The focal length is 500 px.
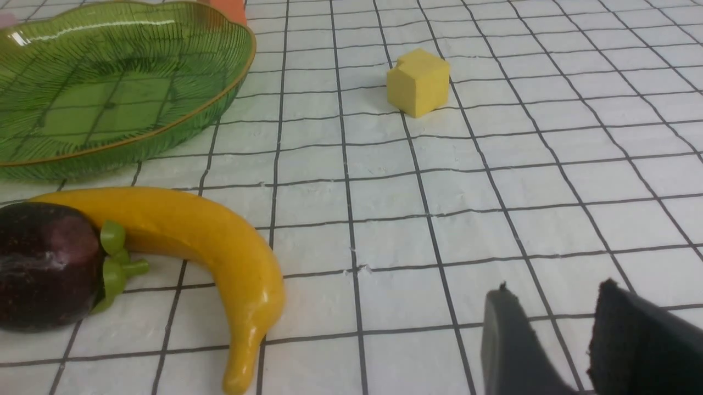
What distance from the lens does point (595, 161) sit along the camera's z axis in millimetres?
342

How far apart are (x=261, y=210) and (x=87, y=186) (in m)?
0.13

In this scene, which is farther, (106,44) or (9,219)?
(106,44)

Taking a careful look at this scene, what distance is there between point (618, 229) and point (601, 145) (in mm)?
85

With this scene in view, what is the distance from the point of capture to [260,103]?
0.41 meters

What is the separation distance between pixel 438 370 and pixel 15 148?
0.35m

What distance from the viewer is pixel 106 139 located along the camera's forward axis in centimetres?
38.2

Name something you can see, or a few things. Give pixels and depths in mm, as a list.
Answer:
- banana [219, 241]: 249 mm

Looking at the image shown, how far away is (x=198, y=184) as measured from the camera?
0.34 meters

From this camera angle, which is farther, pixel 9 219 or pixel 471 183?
pixel 471 183

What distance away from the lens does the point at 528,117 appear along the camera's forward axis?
384mm

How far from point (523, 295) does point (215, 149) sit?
0.24 metres

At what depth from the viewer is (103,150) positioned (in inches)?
12.20

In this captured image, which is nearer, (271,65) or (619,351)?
(619,351)

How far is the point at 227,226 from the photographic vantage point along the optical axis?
255mm

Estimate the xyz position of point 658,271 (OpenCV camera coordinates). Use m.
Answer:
(0.160, 0.035, 0.271)

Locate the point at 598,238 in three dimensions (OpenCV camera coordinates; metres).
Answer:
(0.137, 0.019, 0.290)

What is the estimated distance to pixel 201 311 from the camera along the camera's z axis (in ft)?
0.86
